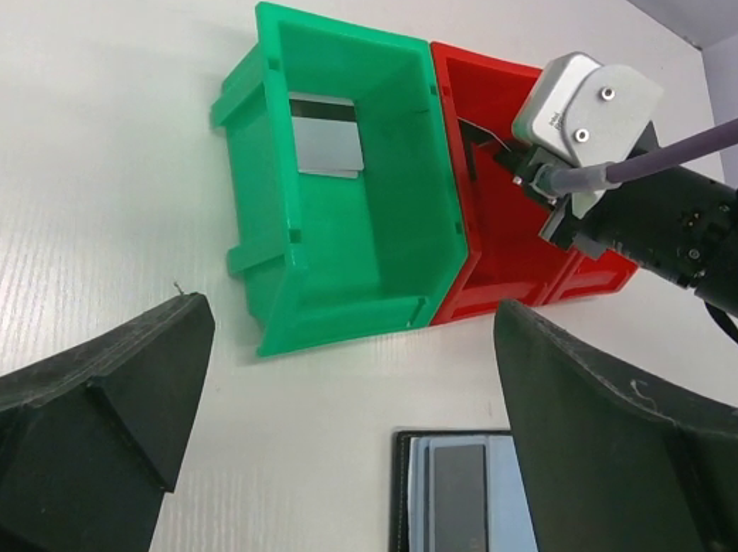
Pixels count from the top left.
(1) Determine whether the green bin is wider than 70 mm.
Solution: yes
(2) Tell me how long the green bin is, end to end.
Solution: 186 mm
